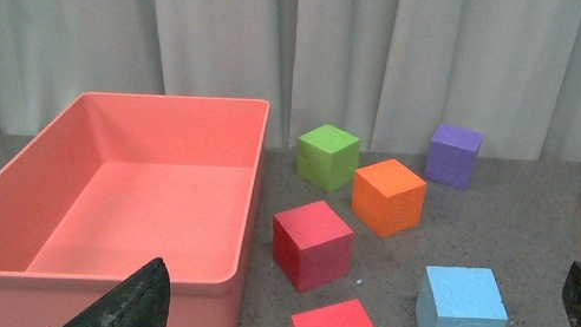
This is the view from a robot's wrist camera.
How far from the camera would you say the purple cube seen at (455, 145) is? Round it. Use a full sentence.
In this image, the depth of the purple cube seen at (455, 145) is roughly 64cm.

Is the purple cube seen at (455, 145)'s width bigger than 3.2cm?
yes

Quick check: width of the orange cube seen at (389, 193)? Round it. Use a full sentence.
A gripper closing on the orange cube seen at (389, 193) needs an opening of about 9cm.

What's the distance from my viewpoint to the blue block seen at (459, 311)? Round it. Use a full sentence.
The camera depth at the blue block seen at (459, 311) is 39cm.

